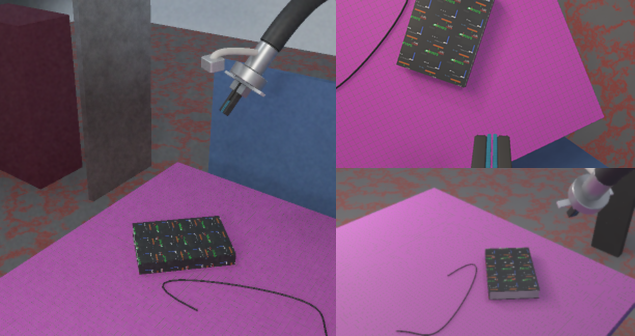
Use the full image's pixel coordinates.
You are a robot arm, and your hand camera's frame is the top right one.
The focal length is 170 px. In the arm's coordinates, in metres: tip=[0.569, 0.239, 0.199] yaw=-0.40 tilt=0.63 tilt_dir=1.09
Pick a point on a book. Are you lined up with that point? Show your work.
Book: at (446, 25)
Where the gripper would land if lowered vertically: (486, 97)
Gap right in the picture ≈ -0.077 m
Gap up in the picture ≈ 0.139 m
Picture right, in the arm's axes = (cos(yaw), sin(yaw)) = (cos(-0.40), sin(-0.40)) = (0.921, -0.389)
Picture up, in the arm's axes = (-sin(yaw), cos(yaw)) = (0.389, 0.921)
Move = gap right * picture right + gap up * picture up = -0.077 * (0.921, -0.389) + 0.139 * (0.389, 0.921) = (-0.017, 0.158) m
New position = tip + move = (0.569, 0.239) + (-0.017, 0.158) = (0.552, 0.397) m
Length of the move = sqrt((-0.017)^2 + 0.158^2) = 0.159 m
Lined up (within 0.02 m)? 0.159 >= 0.02, so no
